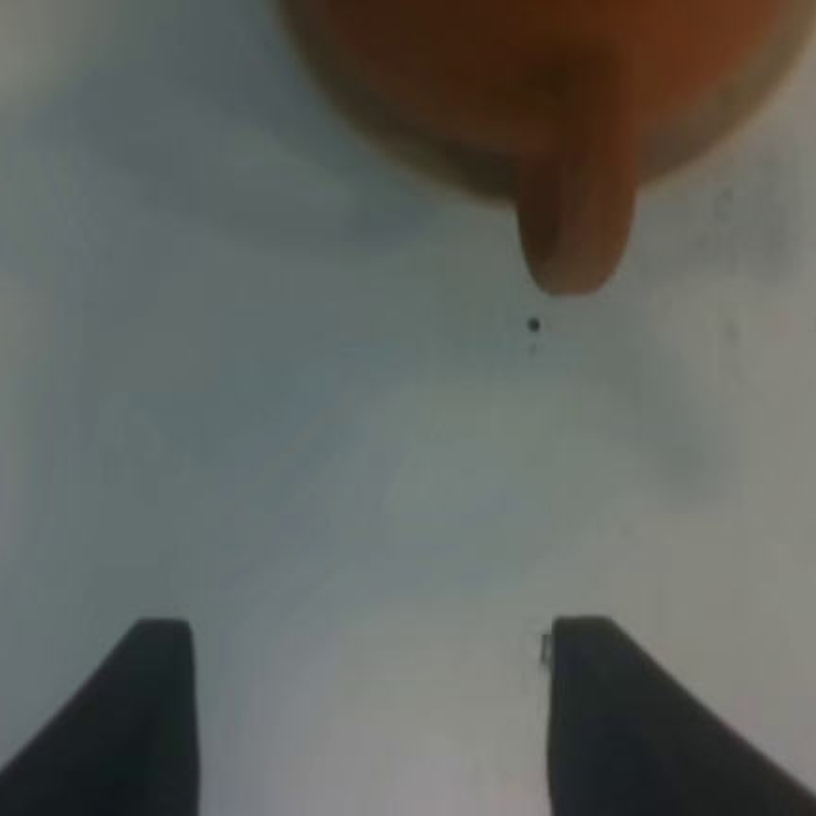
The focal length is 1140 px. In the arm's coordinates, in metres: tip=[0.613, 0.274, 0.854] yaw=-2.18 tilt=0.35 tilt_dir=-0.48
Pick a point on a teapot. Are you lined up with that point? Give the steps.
Teapot: at (548, 6)
Going straight down, the gripper lands at: (391, 487)
Error right in the image ~ 0.025 m
Error up in the image ~ 0.082 m
Image right, in the arm's axes = (cos(yaw), sin(yaw)) = (cos(-2.18), sin(-2.18)) = (-0.572, -0.820)
Image up, in the arm's axes = (-sin(yaw), cos(yaw)) = (0.820, -0.572)
Move = error right * image right + error up * image up = 0.025 * (-0.572, -0.820) + 0.082 * (0.820, -0.572) = (0.053, -0.067) m
New position = tip + move = (0.613, 0.274) + (0.053, -0.067) = (0.666, 0.207) m
Length of the move = sqrt(0.053**2 + (-0.067)**2) = 0.085 m
Lined up (within 0.02 m)? 0.085 >= 0.02, so no
